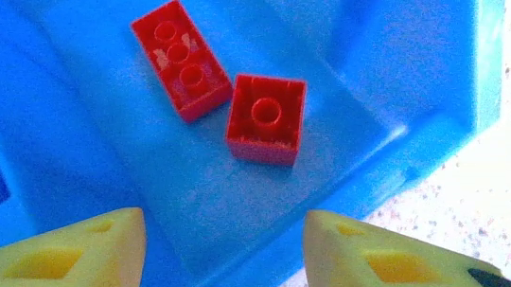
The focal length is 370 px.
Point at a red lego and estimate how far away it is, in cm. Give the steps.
Pixel: (195, 80)
Opposite edges: (155, 10), (211, 110)
Size in pixels = √((211 − 155)² + (110 − 10)²) = 115 px
Real size ≈ 6.5 cm
Depth = focal length × real size / size in pixels = 370 × 6.5 / 115 = 20.9 cm
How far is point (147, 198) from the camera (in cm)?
19.5
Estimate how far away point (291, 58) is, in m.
0.214
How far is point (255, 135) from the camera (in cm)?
17.1
